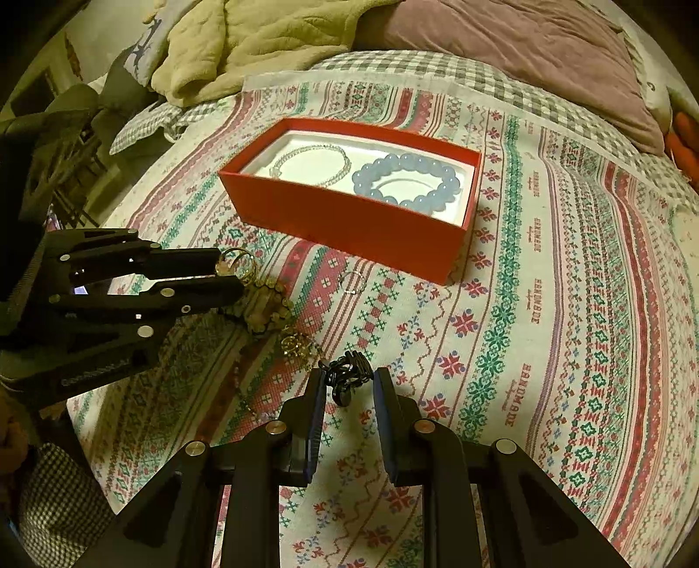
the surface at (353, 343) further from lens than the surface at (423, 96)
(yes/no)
no

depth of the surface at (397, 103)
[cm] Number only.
28.9

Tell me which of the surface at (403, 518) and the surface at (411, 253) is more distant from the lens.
surface at (411, 253)

